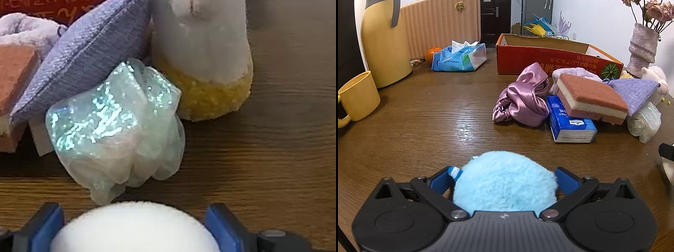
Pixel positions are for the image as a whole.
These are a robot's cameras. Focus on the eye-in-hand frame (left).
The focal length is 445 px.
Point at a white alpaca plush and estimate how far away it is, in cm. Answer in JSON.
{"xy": [203, 18], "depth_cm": 20.1}
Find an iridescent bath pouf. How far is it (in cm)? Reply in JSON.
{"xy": [123, 137], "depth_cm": 18.8}
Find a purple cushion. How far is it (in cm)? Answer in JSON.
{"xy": [93, 48], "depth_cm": 20.7}
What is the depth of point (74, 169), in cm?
19.4
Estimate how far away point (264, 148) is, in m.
0.241
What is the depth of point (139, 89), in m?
0.200
